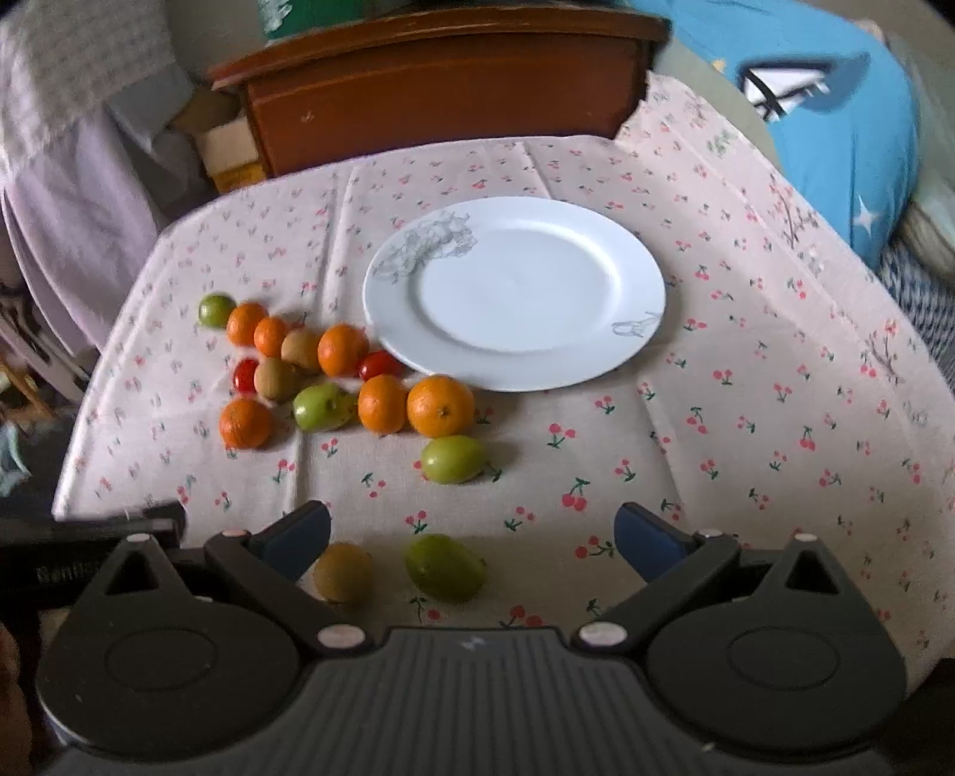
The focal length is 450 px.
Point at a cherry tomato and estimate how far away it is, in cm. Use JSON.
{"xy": [379, 362], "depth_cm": 24.9}
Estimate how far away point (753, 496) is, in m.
0.19
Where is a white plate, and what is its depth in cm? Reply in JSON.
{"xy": [499, 292], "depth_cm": 29.0}
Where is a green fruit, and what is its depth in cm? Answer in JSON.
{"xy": [442, 567], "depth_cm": 17.0}
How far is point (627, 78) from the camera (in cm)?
37.2
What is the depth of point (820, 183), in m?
0.20
